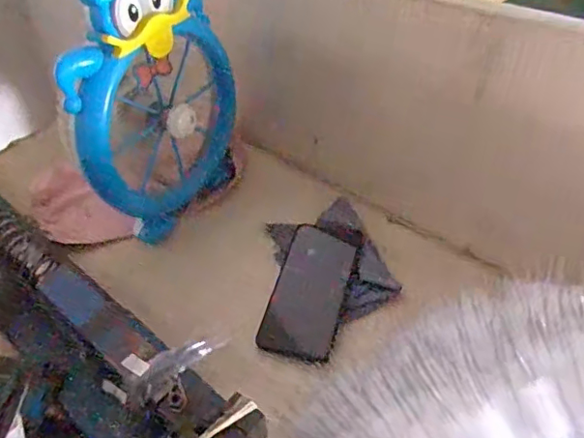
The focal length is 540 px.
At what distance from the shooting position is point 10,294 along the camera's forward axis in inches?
22.22

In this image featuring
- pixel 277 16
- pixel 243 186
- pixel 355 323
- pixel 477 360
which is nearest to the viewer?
pixel 477 360

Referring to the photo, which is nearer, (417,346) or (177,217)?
(417,346)

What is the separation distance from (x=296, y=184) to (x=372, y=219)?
10.9 cm

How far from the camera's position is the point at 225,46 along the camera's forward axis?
0.645 m

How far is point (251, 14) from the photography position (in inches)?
24.41

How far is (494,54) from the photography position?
0.486 metres

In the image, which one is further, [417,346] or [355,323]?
[355,323]

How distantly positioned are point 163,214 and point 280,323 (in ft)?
0.691

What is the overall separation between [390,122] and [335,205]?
12.1 centimetres

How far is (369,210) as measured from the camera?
0.664 metres

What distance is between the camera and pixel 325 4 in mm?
585

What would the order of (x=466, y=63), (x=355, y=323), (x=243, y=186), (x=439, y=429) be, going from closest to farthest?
(x=439, y=429) < (x=466, y=63) < (x=355, y=323) < (x=243, y=186)

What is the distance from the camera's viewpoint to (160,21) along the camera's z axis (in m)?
0.536

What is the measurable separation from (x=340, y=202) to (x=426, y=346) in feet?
0.929

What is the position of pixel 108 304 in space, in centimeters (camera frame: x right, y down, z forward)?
(-16.4, 7.6, 47.2)

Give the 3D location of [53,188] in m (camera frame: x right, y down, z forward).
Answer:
(-0.320, -0.042, 0.697)

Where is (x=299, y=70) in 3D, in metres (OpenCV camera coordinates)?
(0.007, -0.179, 0.656)

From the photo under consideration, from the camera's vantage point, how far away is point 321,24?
0.606 meters

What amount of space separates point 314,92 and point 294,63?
0.042 metres

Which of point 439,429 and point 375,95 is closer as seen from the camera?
point 439,429

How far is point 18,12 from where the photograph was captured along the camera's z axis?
1.009 metres

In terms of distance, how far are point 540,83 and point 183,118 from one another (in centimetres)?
34.3
